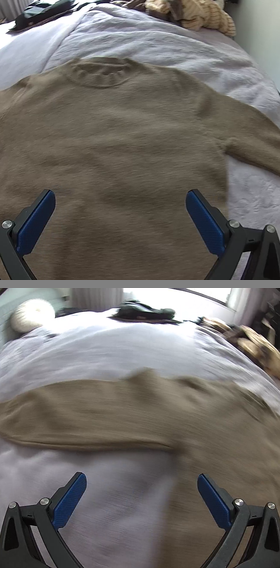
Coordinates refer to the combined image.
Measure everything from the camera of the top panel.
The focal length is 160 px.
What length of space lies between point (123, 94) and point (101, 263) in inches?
10.16

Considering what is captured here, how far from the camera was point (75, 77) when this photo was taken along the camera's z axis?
0.269 meters

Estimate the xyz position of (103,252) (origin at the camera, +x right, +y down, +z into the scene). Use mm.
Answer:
(-36, 122, 133)

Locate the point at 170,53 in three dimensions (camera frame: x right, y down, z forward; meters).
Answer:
(0.081, -0.210, 0.336)

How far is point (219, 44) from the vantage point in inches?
16.74

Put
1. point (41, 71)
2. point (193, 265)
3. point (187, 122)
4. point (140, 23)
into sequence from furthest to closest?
point (140, 23)
point (41, 71)
point (187, 122)
point (193, 265)

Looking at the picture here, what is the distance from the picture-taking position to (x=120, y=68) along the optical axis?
298 mm

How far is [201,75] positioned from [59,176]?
340 millimetres

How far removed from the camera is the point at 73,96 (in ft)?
0.831

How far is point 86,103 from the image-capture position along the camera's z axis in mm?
250

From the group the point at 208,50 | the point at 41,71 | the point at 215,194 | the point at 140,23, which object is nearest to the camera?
the point at 215,194

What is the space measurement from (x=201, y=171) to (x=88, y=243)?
0.550 feet

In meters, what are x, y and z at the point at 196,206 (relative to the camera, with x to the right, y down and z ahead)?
(0.040, 0.044, 0.094)

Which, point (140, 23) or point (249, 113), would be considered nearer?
point (249, 113)

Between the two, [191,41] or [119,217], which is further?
[191,41]

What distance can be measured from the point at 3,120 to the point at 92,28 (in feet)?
1.363

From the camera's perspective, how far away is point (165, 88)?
0.914ft

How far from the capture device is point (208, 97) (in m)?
0.277

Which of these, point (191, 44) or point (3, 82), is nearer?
point (3, 82)

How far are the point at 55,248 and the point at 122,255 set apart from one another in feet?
0.255

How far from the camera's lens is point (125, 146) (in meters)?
0.211

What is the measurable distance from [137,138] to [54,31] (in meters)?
0.526

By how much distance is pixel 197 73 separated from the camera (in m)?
0.312
